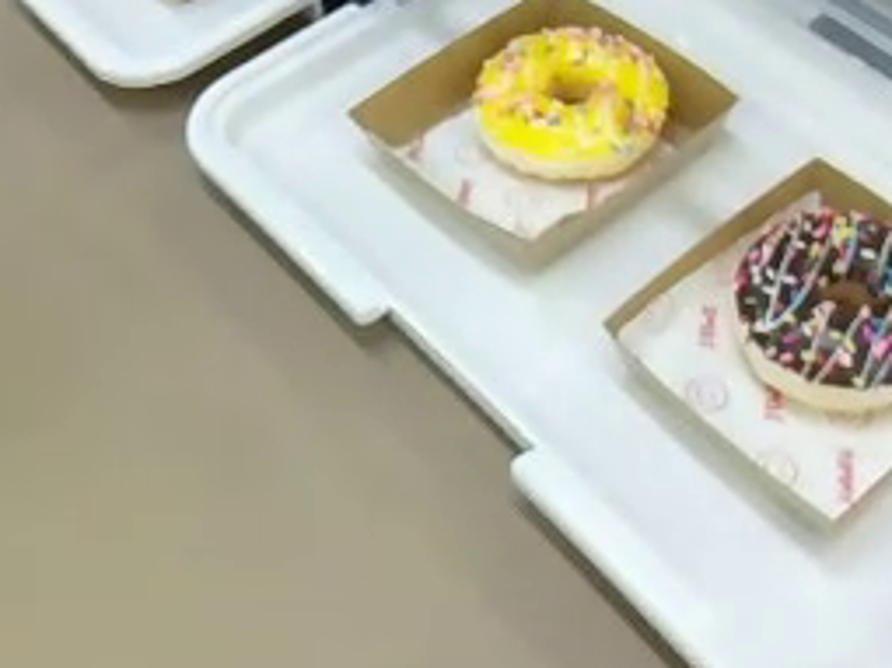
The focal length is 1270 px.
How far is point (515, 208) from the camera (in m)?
0.58
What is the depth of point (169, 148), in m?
0.67
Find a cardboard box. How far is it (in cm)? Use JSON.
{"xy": [823, 463], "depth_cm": 47.6}
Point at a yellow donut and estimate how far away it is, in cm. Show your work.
Pixel: (575, 99)
Opposite edges: (477, 104), (666, 104)
Apparent size = 666 - 477 = 189 px
Actual size ≈ 9.1 cm
Distance from the camera = focal length · actual size / apparent size = 1270 · 9.1 / 189 = 61.1 cm
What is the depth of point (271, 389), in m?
0.56
